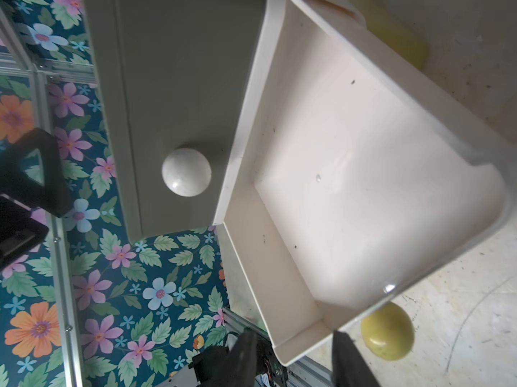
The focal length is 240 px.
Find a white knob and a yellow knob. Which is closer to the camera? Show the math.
White knob: at (186, 170), depth ~ 14.6 cm
Yellow knob: at (387, 325), depth ~ 12.4 cm
Comparison: 12.4 < 14.6
Answer: yellow knob
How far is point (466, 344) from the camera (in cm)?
19.8
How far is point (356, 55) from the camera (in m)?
0.09
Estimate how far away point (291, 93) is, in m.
0.18
